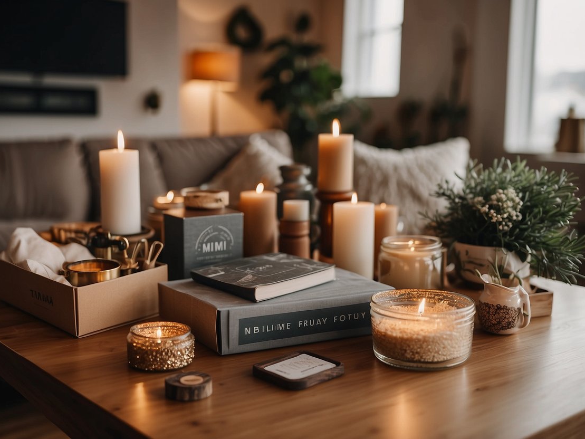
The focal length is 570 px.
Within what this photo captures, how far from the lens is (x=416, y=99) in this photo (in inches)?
168

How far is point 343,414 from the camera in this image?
0.67m

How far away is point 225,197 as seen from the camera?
1.22 metres

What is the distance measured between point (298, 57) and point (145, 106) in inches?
51.0

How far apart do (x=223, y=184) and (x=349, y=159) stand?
1.40 meters

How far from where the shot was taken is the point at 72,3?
158 inches

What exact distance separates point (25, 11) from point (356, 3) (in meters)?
2.68

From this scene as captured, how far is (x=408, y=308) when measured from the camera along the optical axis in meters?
0.87

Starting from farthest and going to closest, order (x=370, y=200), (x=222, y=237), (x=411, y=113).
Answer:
(x=411, y=113) > (x=370, y=200) > (x=222, y=237)

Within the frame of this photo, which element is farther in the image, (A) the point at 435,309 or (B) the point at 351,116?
(B) the point at 351,116

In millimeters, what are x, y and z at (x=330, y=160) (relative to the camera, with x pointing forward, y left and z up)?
(1260, -84, 131)

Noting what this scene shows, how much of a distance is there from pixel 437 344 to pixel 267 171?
178 cm

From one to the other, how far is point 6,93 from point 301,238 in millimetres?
3416

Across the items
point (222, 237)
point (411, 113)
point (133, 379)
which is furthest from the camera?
point (411, 113)

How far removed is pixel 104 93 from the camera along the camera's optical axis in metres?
4.32

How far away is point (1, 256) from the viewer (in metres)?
1.12

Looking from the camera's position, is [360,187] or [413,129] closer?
[360,187]

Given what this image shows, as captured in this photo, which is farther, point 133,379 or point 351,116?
point 351,116

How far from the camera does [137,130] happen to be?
451 cm

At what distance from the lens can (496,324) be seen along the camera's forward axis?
37.5 inches

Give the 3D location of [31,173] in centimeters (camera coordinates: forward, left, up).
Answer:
(251, 115, 20)

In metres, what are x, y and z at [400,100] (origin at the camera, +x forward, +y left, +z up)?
(4.41, -0.83, 0.91)

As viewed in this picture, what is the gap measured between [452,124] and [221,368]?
3375 millimetres
